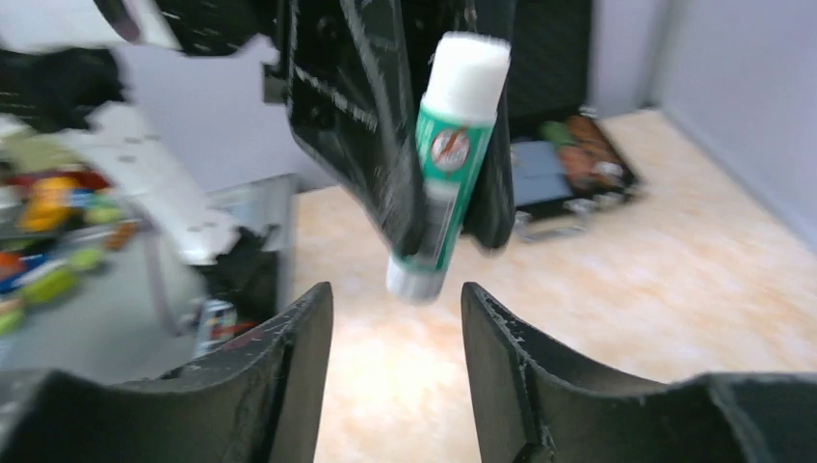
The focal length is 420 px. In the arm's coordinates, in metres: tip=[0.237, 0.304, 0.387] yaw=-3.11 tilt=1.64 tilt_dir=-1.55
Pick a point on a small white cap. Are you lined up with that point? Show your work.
Small white cap: at (415, 286)
Spot straight below the gripper: (397, 291)
Gap right in the image ≈ 0.008 m
Gap up in the image ≈ -0.011 m
Image right, in the arm's axes = (cos(yaw), sin(yaw)) = (cos(-3.11), sin(-3.11)) = (-1.000, -0.032)
Image up, in the arm's axes = (-sin(yaw), cos(yaw)) = (0.032, -1.000)
Move = gap right * image right + gap up * image up = 0.008 * (-1.000, -0.032) + (-0.011) * (0.032, -1.000) = (-0.008, 0.011) m
Target = tip + move = (0.237, 0.304) + (-0.008, 0.011) = (0.229, 0.315) m
Length of the move = sqrt((-0.008)^2 + 0.011^2) = 0.014 m
Lined up (within 0.02 m)? 0.014 < 0.02, so yes
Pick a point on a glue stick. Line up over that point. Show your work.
Glue stick: at (472, 57)
Spot straight below the gripper: (397, 291)
Gap right in the image ≈ 0.029 m
Gap up in the image ≈ 0.004 m
Image right, in the arm's axes = (cos(yaw), sin(yaw)) = (cos(-3.11), sin(-3.11)) = (-1.000, -0.032)
Image up, in the arm's axes = (-sin(yaw), cos(yaw)) = (0.032, -1.000)
Move = gap right * image right + gap up * image up = 0.029 * (-1.000, -0.032) + 0.004 * (0.032, -1.000) = (-0.029, -0.005) m
Target = tip + move = (0.237, 0.304) + (-0.029, -0.005) = (0.208, 0.299) m
Length of the move = sqrt((-0.029)^2 + (-0.005)^2) = 0.029 m
Already lined up (within 0.02 m)? 0.029 >= 0.02, so no
